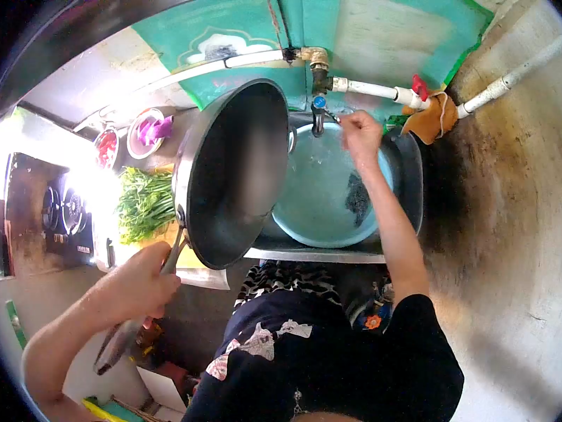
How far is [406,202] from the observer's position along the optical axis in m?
0.550

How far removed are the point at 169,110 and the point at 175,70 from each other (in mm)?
236

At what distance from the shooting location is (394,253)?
0.333 meters

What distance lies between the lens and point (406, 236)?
1.052ft

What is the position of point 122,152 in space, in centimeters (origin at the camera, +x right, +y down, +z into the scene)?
(-52.9, -19.1, 55.1)

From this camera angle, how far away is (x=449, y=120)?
301 mm

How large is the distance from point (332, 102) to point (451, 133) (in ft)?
1.017

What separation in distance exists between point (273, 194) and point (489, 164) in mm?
499

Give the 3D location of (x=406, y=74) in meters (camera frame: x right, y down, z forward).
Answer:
(0.242, -0.277, 0.311)

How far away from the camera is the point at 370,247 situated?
1.903 ft

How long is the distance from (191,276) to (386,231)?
50.1cm

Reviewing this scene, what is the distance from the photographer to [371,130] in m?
0.327

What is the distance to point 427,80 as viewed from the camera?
0.313 m

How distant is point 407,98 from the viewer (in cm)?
29.7

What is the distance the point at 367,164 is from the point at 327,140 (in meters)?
0.269

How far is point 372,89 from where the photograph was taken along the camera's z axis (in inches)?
11.92

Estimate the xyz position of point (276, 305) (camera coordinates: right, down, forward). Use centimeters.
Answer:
(-1.2, 20.6, 43.8)
